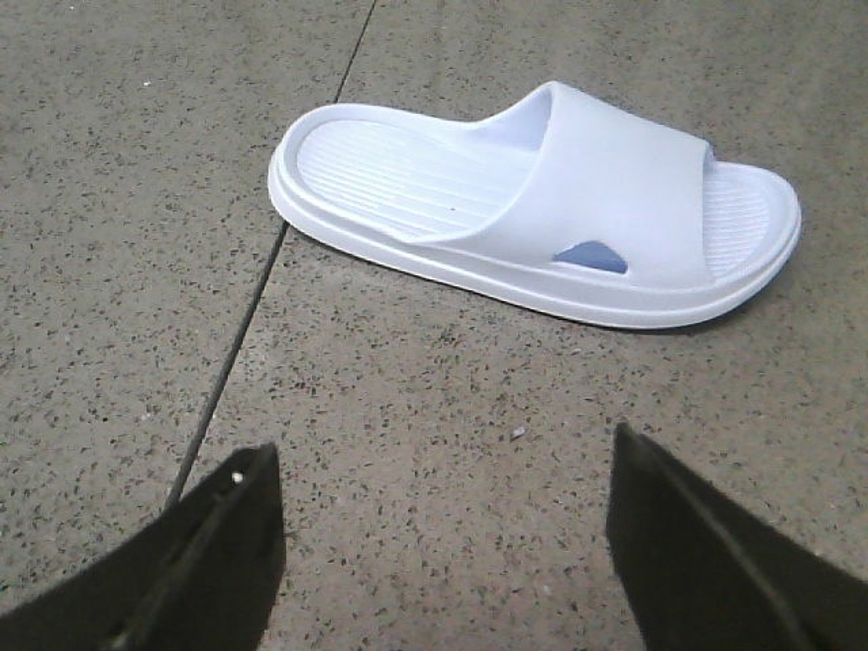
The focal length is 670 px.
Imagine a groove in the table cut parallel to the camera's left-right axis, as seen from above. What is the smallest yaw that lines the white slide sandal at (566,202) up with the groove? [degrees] 12
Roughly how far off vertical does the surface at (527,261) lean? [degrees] 13
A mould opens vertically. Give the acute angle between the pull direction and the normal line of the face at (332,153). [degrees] 10
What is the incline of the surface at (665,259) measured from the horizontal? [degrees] 41
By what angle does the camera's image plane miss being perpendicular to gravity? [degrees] 38
